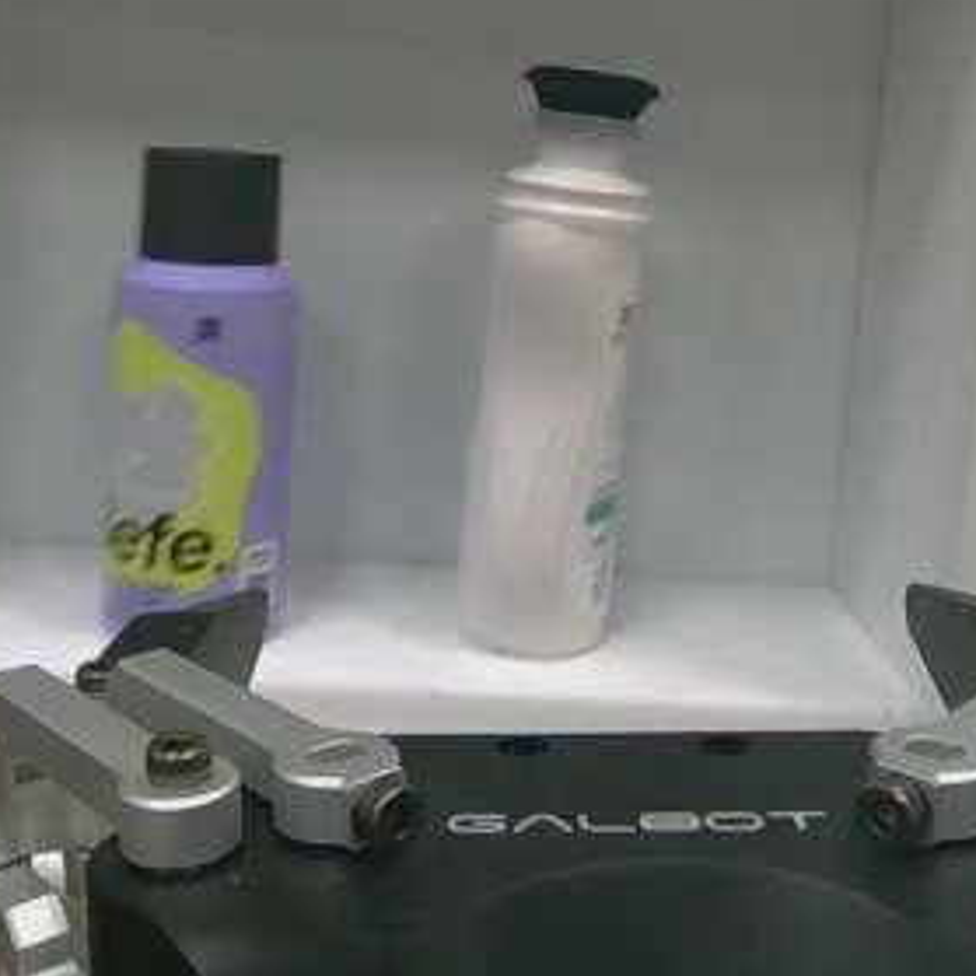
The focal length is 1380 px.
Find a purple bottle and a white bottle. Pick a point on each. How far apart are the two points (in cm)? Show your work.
Purple bottle: pixel (204, 386), depth ≈ 32.7 cm
White bottle: pixel (557, 372), depth ≈ 33.9 cm
Offset across the image ≈ 8.4 cm
Depth offset = 33.9 − 32.7 = 1.2 cm
Distance = √(offset across the image² + depth offset²) = √(8.4² + 1.2²) = 8.5 cm
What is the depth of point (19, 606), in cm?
35.9
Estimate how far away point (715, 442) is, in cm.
41.7
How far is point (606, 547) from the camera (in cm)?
35.7
